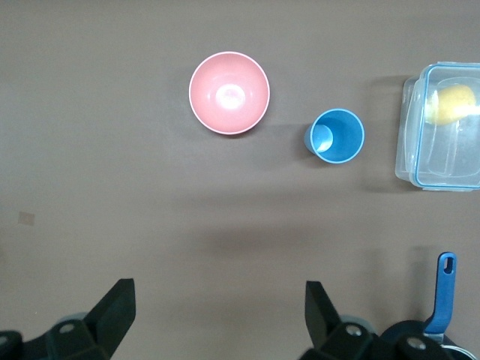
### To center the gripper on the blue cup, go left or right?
right

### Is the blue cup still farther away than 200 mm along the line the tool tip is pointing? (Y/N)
Y

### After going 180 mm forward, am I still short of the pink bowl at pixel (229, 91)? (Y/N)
Y

